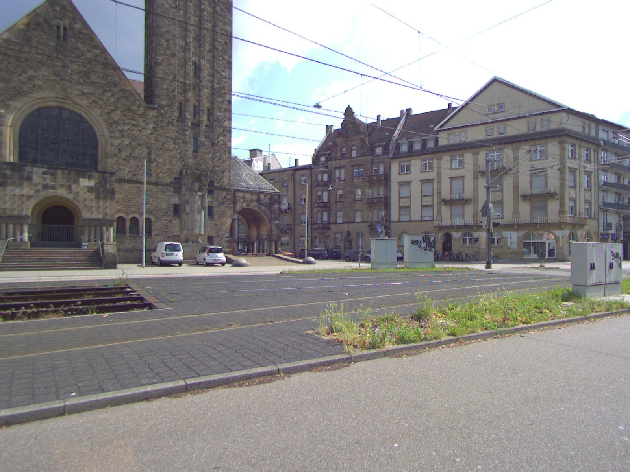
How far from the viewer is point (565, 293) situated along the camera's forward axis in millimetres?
10070

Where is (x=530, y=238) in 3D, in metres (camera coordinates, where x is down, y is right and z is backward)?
(0.33, 30.69, -56.05)

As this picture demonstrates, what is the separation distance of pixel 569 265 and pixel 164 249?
26091 mm

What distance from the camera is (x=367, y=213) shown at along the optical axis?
63.9 metres

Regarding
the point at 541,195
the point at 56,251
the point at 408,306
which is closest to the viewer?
the point at 408,306

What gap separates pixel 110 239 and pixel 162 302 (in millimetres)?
21769

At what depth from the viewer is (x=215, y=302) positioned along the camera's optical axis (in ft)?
28.2

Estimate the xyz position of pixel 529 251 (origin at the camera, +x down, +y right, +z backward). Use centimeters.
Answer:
(190, 2809, -5152)

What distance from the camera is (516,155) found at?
52257mm

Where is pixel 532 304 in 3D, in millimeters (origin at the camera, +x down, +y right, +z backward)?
(1430, 4750, -8560)

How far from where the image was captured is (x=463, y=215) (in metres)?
55.6

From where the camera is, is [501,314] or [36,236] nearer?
[501,314]

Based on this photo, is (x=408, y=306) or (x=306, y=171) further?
(x=306, y=171)

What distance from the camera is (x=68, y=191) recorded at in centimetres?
2714

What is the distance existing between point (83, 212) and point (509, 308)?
94.6ft

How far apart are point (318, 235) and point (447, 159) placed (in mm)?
24787

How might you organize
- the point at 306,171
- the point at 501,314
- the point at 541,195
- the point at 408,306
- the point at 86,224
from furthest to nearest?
the point at 306,171, the point at 541,195, the point at 86,224, the point at 408,306, the point at 501,314

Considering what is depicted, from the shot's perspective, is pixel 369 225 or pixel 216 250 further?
pixel 369 225

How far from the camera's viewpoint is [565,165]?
50.2 metres

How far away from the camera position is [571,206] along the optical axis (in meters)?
51.1

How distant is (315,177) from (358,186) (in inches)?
319

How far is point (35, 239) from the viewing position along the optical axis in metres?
26.9

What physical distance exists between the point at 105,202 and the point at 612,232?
62773mm
